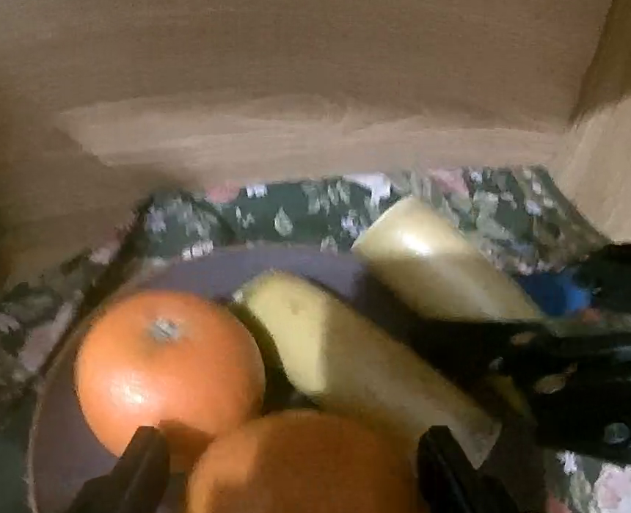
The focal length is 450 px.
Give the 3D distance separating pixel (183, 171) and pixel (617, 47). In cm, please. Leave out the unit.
39.0
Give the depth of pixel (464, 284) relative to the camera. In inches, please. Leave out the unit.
6.1
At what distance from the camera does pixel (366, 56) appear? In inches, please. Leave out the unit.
11.1
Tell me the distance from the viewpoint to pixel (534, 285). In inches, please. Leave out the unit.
6.5
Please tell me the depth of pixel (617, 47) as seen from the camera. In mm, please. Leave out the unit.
316
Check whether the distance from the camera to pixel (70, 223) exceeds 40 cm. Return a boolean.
false
